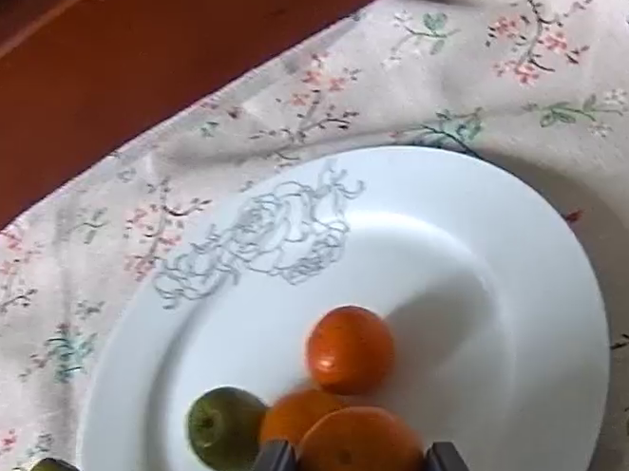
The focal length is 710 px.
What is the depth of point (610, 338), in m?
0.214
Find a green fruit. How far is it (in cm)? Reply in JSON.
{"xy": [224, 418], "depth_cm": 22.0}
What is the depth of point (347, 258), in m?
0.274
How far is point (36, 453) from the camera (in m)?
0.295
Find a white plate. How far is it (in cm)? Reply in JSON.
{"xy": [484, 285], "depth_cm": 23.8}
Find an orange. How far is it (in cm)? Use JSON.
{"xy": [362, 457], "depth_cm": 13.8}
